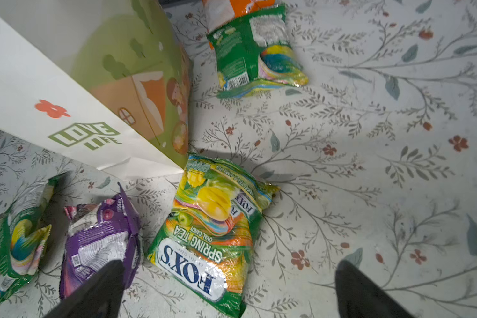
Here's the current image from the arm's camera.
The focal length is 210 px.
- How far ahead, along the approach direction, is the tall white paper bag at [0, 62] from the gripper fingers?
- ~9.7 cm
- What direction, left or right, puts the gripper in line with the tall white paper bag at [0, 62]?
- left
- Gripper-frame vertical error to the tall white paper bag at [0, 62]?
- up 7.1 cm
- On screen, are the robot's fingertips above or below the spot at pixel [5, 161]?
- below
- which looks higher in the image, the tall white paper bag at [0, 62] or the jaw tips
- the tall white paper bag at [0, 62]
